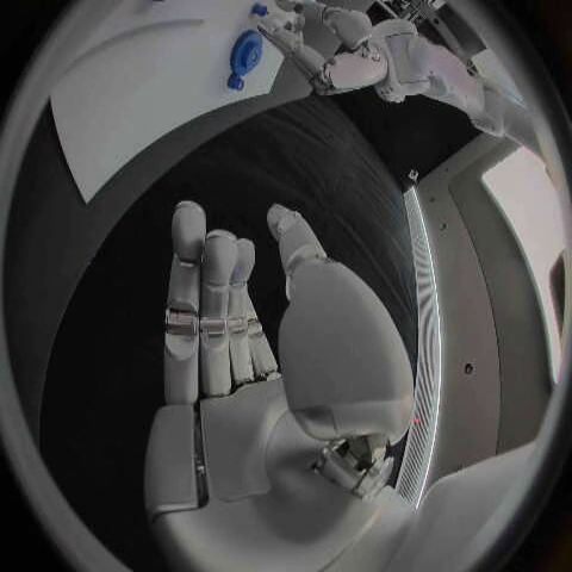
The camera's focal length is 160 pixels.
### Distance of the spot at pixel x=361, y=260 from camera < 2.3 m? Answer yes or no.
yes

### Tell me: the spot at pixel x=319, y=119 or the spot at pixel x=317, y=197, which is nearer the camera?
the spot at pixel x=317, y=197

### Tell me by how much the spot at pixel x=384, y=192 is farther from the camera than the spot at pixel x=330, y=132.
0.4 m

### From the spot at pixel x=343, y=181, how far is the spot at pixel x=384, y=192?
1.0 m

